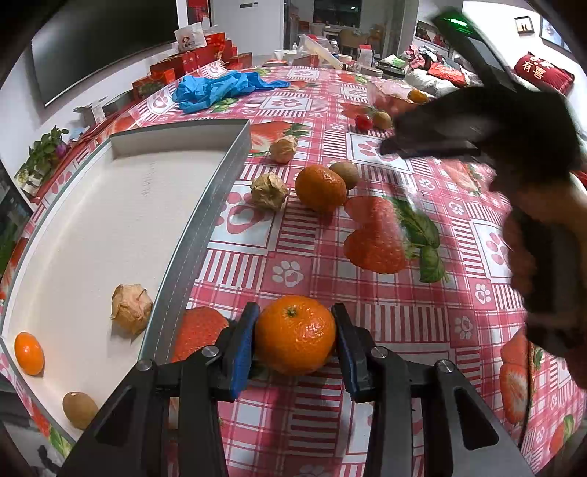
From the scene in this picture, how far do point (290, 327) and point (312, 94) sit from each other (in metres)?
0.402

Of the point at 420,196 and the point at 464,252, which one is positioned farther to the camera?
the point at 420,196

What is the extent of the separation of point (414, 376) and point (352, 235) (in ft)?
0.365

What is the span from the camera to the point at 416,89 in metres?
0.270

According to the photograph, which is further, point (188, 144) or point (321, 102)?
point (321, 102)

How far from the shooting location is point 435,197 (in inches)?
7.53

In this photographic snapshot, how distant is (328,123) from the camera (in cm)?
26.2

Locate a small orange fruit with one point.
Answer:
(29, 353)

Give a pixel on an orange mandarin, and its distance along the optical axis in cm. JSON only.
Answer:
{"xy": [295, 334], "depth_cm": 9.0}

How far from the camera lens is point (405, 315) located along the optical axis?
12.7 cm

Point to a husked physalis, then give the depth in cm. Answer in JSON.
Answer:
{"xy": [131, 308], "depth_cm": 9.7}

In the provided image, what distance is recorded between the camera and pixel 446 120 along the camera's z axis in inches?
3.04

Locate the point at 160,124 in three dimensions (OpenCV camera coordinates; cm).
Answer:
(-15.5, -14.5, 19.6)

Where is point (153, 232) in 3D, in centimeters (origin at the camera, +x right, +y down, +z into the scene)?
(-11.3, -1.5, 15.3)

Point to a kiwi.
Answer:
(79, 410)

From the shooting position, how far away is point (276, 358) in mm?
89

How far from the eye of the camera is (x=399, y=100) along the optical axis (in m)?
0.242

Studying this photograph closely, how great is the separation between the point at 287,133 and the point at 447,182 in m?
0.195

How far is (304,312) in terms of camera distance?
0.097 m

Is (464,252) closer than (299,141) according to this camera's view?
Yes

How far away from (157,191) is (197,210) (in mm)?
96
